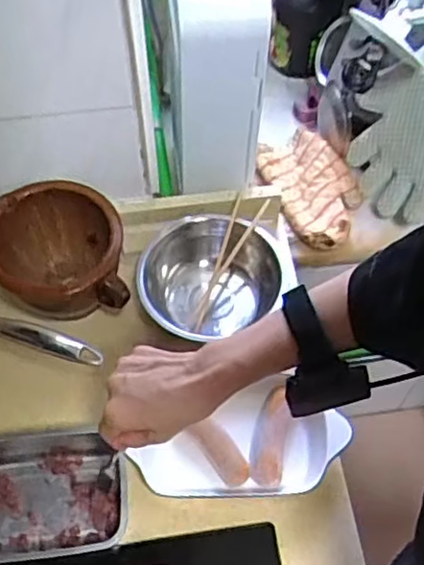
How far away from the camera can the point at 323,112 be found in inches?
38.39

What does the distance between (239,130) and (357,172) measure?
0.655 feet

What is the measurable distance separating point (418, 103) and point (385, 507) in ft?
2.95

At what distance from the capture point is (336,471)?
675 millimetres

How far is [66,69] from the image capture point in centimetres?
67.4

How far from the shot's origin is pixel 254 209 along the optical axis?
844 mm

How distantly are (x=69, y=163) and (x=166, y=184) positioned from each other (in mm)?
245

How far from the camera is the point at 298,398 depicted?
0.53 metres

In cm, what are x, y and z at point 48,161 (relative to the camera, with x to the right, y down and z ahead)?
(-17.9, -12.6, 76.1)

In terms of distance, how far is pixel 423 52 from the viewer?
80.3 centimetres

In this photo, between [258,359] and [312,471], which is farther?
[312,471]

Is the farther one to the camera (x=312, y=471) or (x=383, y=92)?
(x=383, y=92)

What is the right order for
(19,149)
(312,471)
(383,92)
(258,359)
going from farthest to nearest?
(383,92) → (19,149) → (312,471) → (258,359)

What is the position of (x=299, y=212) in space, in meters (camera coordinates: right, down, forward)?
(0.125, -0.092, 0.947)

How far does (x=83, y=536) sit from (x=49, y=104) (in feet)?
1.44

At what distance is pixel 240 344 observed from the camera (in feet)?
1.70

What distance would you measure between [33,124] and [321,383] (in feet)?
1.34

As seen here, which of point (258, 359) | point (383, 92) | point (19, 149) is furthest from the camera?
point (383, 92)

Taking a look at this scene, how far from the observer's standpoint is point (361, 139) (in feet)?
3.03

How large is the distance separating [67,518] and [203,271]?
34.0 cm

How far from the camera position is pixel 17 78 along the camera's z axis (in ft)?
2.22

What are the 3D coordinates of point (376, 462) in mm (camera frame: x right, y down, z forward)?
(366, 401, 1379)
